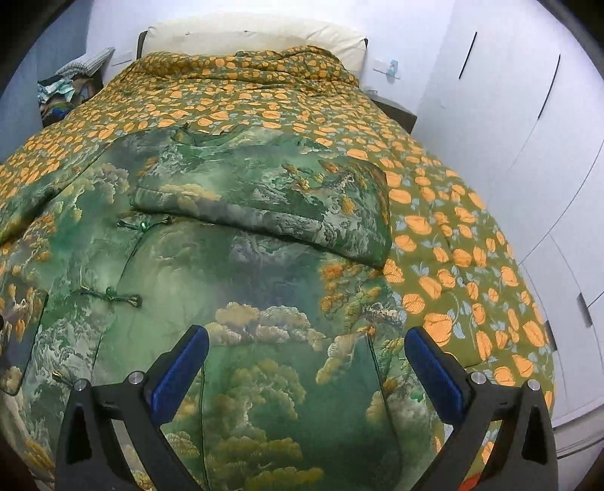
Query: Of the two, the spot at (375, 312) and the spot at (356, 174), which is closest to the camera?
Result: The spot at (375, 312).
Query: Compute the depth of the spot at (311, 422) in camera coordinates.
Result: Approximately 134 mm.
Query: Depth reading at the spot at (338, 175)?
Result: Approximately 283 mm.
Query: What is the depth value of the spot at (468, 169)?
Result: Approximately 1031 mm.
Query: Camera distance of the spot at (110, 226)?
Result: Approximately 205 mm.
